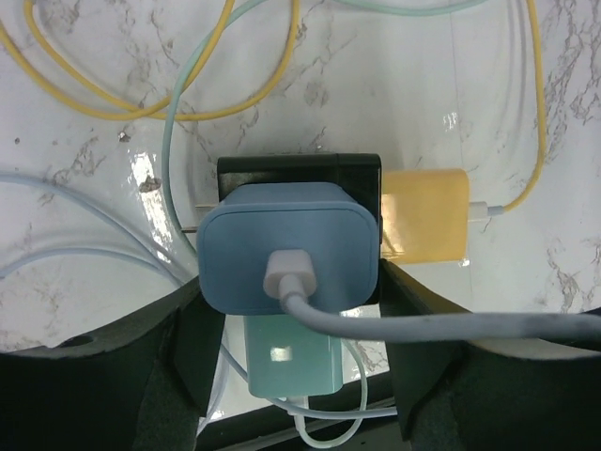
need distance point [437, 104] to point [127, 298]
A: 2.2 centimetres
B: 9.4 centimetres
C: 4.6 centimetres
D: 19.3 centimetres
D

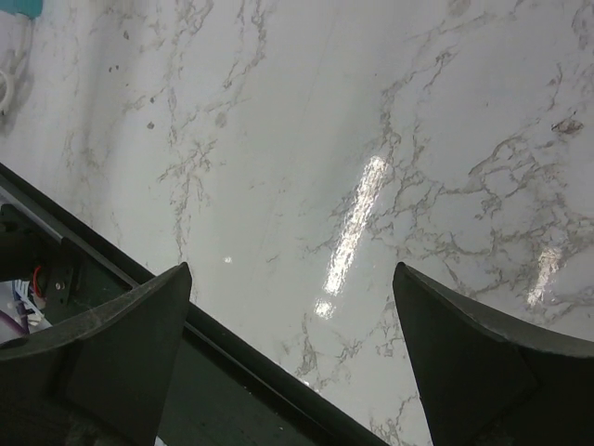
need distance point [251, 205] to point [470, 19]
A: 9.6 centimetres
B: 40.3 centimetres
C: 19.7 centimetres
C

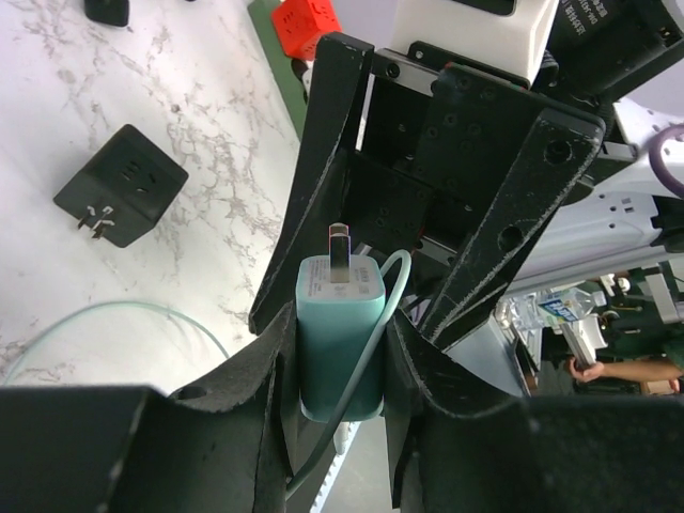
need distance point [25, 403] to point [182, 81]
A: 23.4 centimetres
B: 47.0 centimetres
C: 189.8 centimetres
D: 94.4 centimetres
B

